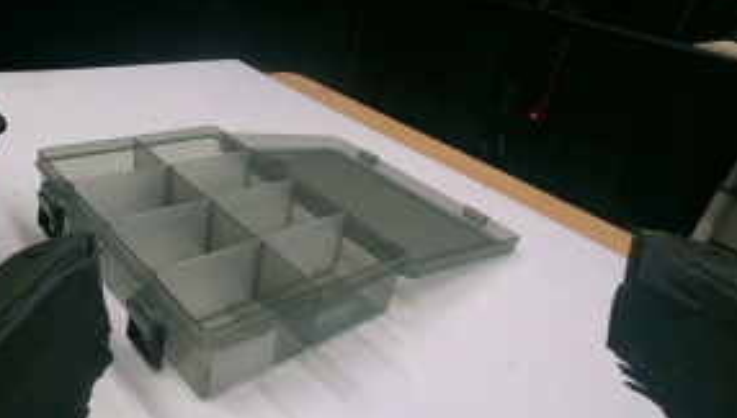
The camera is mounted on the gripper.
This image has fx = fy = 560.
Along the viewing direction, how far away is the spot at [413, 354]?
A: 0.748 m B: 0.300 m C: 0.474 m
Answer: B
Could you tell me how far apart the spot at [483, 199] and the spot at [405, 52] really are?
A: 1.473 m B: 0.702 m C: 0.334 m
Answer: A
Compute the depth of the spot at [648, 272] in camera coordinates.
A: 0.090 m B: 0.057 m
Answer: A
